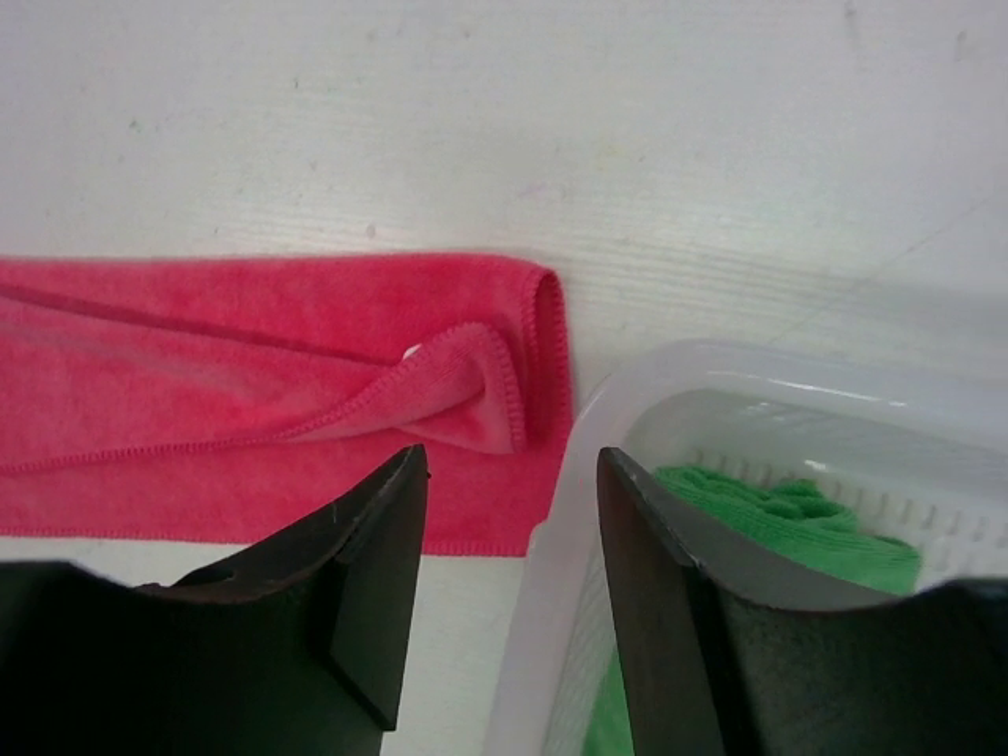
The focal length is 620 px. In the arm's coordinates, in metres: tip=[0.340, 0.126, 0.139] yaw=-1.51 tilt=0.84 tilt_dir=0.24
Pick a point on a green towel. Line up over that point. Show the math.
Green towel: pixel (789, 515)
Going straight down, the gripper lands at: (566, 414)
Gap right in the image ≈ 0.088 m
Gap up in the image ≈ -0.035 m
Image right, in the arm's axes = (cos(yaw), sin(yaw)) = (cos(-1.51), sin(-1.51)) = (0.061, -0.998)
Image up, in the arm's axes = (-sin(yaw), cos(yaw)) = (0.998, 0.061)
Move = gap right * image right + gap up * image up = 0.088 * (0.061, -0.998) + (-0.035) * (0.998, 0.061) = (-0.030, -0.090) m
Target = tip + move = (0.340, 0.126) + (-0.030, -0.090) = (0.310, 0.036) m
Length of the move = sqrt((-0.030)^2 + (-0.090)^2) = 0.095 m
Lined up before moving (within 0.02 m)? 0.095 >= 0.02, so no
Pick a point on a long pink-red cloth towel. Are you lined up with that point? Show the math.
Long pink-red cloth towel: pixel (191, 400)
Going straight down, the gripper lands at: (566, 414)
Gap right in the image ≈ -0.180 m
Gap up in the image ≈ 0.003 m
Image right, in the arm's axes = (cos(yaw), sin(yaw)) = (cos(-1.51), sin(-1.51)) = (0.061, -0.998)
Image up, in the arm's axes = (-sin(yaw), cos(yaw)) = (0.998, 0.061)
Move = gap right * image right + gap up * image up = -0.180 * (0.061, -0.998) + 0.003 * (0.998, 0.061) = (-0.008, 0.180) m
Target = tip + move = (0.340, 0.126) + (-0.008, 0.180) = (0.332, 0.306) m
Length of the move = sqrt((-0.008)^2 + 0.180^2) = 0.180 m
Lined up (within 0.02 m)? 0.180 >= 0.02, so no
